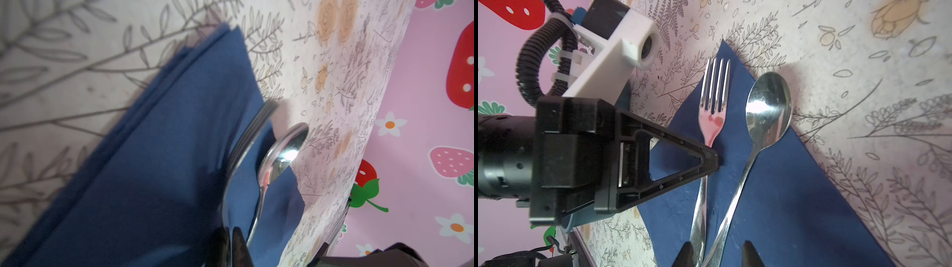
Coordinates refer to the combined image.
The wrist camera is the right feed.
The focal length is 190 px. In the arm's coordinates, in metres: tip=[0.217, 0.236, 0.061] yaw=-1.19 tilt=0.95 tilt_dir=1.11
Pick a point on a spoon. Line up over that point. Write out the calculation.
Spoon: at (767, 111)
Where the gripper would land: (763, 234)
Error right in the picture ~ 0.015 m
Error up in the picture ~ 0.075 m
Picture right, in the arm's axes = (cos(yaw), sin(yaw)) = (cos(-1.19), sin(-1.19)) = (0.372, -0.928)
Picture up, in the arm's axes = (-sin(yaw), cos(yaw)) = (0.928, 0.372)
Move = error right * picture right + error up * picture up = 0.015 * (0.372, -0.928) + 0.075 * (0.928, 0.372) = (0.075, 0.014) m
New position = tip + move = (0.217, 0.236) + (0.075, 0.014) = (0.292, 0.250) m
Distance to move = sqrt(0.075**2 + 0.014**2) = 0.076 m
Lined up to begin with (within 0.02 m)? 0.076 >= 0.02, so no
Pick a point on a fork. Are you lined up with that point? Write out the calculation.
Fork: at (715, 117)
Where the gripper would land: (763, 234)
Error right in the picture ~ -0.039 m
Error up in the picture ~ 0.085 m
Picture right, in the arm's axes = (cos(yaw), sin(yaw)) = (cos(-1.19), sin(-1.19)) = (0.372, -0.928)
Picture up, in the arm's axes = (-sin(yaw), cos(yaw)) = (0.928, 0.372)
Move = error right * picture right + error up * picture up = -0.039 * (0.372, -0.928) + 0.085 * (0.928, 0.372) = (0.064, 0.068) m
New position = tip + move = (0.217, 0.236) + (0.064, 0.068) = (0.281, 0.304) m
Distance to move = sqrt(0.064**2 + 0.068**2) = 0.093 m
Lined up (within 0.02 m)? 0.093 >= 0.02, so no
